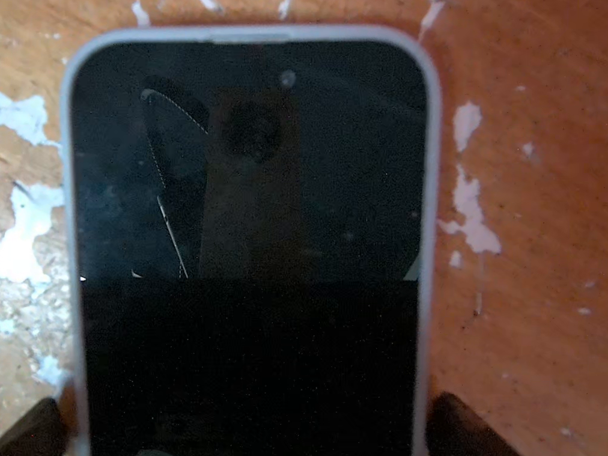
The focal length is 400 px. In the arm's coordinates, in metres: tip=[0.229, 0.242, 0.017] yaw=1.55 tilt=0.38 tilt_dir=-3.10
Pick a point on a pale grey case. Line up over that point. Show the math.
Pale grey case: at (67, 161)
Where the gripper would land: (244, 416)
Error right in the picture: about -0.035 m
Error up in the picture: about 0.056 m
Picture right, in the arm's axes = (cos(yaw), sin(yaw)) = (cos(1.55), sin(1.55)) = (0.021, 1.000)
Picture up, in the arm's axes = (-sin(yaw), cos(yaw)) = (-1.000, 0.021)
Move = error right * picture right + error up * picture up = -0.035 * (0.021, 1.000) + 0.056 * (-1.000, 0.021) = (-0.057, -0.034) m
Target = tip + move = (0.229, 0.242) + (-0.057, -0.034) = (0.172, 0.208) m
Length of the move = sqrt((-0.057)^2 + (-0.034)^2) = 0.066 m
Lined up before moving (within 0.02 m)? 0.066 >= 0.02, so no
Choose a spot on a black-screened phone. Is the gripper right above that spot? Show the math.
Black-screened phone: at (247, 211)
Where the gripper would land: (244, 416)
Error right in the picture: about 0.001 m
Error up in the picture: about 0.046 m
Picture right, in the arm's axes = (cos(yaw), sin(yaw)) = (cos(1.55), sin(1.55)) = (0.021, 1.000)
Picture up, in the arm's axes = (-sin(yaw), cos(yaw)) = (-1.000, 0.021)
Move = error right * picture right + error up * picture up = 0.001 * (0.021, 1.000) + 0.046 * (-1.000, 0.021) = (-0.046, 0.002) m
Target = tip + move = (0.229, 0.242) + (-0.046, 0.002) = (0.183, 0.244) m
Length of the move = sqrt((-0.046)^2 + 0.002^2) = 0.046 m
Lined up (within 0.02 m)? 0.046 >= 0.02, so no
